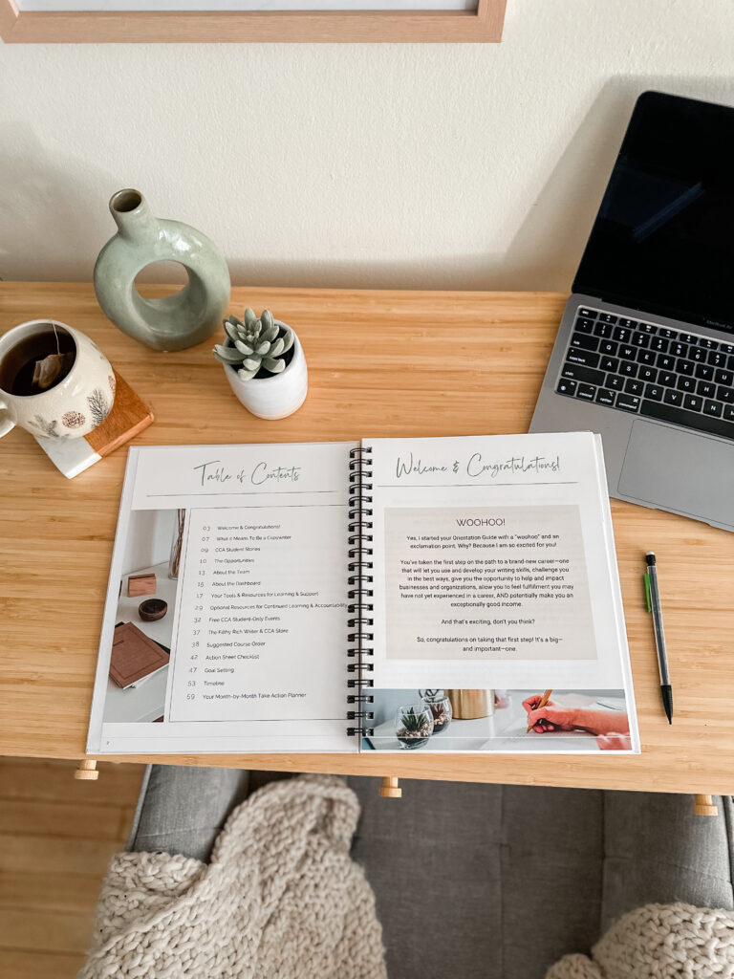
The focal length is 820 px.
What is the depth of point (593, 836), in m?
0.88
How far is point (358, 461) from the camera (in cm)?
75.6
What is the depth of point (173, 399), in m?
0.81
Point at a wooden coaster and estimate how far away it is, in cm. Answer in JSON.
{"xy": [102, 435], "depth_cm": 77.2}
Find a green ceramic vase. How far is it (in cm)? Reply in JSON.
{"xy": [145, 250], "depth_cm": 69.0}
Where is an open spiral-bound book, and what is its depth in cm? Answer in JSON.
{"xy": [365, 601], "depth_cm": 70.6}
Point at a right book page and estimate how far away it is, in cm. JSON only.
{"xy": [494, 597], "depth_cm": 70.1}
